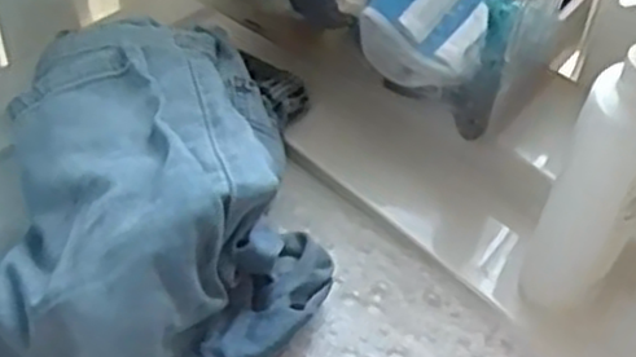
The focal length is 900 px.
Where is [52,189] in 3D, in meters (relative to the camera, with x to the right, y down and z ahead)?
(-0.175, 0.007, 0.589)

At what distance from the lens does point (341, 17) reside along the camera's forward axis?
66.1 cm

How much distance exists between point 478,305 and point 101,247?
26.2 cm

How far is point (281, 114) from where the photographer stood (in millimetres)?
702

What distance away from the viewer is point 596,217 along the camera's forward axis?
0.54 meters

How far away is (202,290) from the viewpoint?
0.52 meters

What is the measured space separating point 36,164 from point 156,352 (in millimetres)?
184

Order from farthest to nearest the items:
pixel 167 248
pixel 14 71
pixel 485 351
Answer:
pixel 14 71 → pixel 485 351 → pixel 167 248

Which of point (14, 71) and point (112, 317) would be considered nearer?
point (112, 317)

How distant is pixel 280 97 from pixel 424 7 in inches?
5.17

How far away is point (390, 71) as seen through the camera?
2.184ft

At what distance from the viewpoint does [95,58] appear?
26.49 inches

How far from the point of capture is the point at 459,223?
0.79 metres

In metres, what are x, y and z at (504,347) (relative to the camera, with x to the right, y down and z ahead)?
(0.124, 0.112, 0.606)

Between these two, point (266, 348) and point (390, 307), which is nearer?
point (266, 348)

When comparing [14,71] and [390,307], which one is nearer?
[390,307]

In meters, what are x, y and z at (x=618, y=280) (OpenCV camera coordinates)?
(0.199, 0.068, 0.610)

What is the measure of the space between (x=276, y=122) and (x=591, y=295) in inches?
10.22

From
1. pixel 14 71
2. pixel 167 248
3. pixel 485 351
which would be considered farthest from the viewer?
pixel 14 71

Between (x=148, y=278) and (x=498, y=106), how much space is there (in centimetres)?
27.1

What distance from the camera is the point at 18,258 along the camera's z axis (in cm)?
56.6

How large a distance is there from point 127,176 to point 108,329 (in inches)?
3.95

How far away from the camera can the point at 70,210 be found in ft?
1.86
